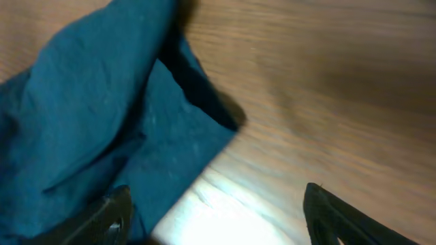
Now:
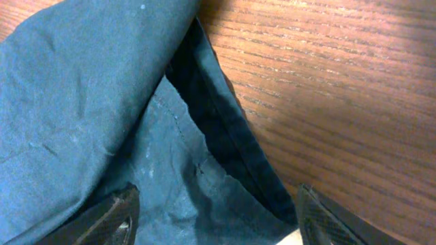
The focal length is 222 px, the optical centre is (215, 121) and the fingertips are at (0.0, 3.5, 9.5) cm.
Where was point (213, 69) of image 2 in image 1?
[188, 53]
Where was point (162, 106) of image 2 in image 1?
[157, 77]
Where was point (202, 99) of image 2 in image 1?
[182, 72]
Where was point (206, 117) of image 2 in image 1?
[183, 83]
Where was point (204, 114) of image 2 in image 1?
[183, 80]
